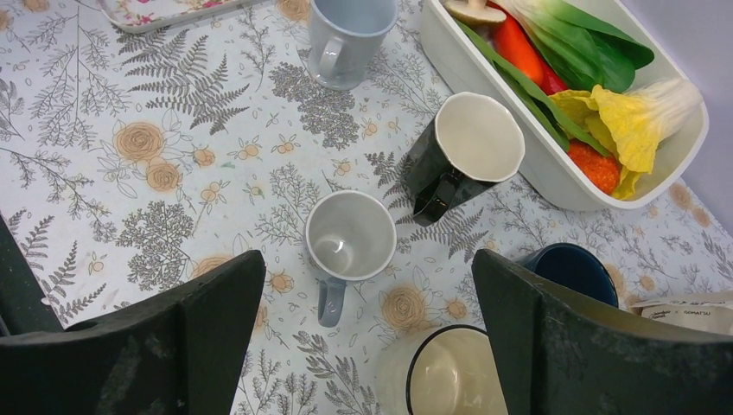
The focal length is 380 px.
(1) Which direction, right or left as seen by the camera, moves the dark blue mug horizontally farther from the handle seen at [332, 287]?
A: right B: left
Solution: A: right
(2) Which appears later when sweeping across the photo from right to left, the dark blue mug or the handle?
A: the dark blue mug B: the handle
Solution: B: the handle
(3) Once the picture is rotated 180 degrees, which would have the larger top-origin y pixel value, the dark blue mug or the pale blue cup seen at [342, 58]?
A: the pale blue cup B: the dark blue mug
Solution: A: the pale blue cup
(4) Measuring distance in pixels from the image's bottom edge, which of the pale blue cup or the handle is closer?
A: the handle B: the pale blue cup
Solution: A: the handle
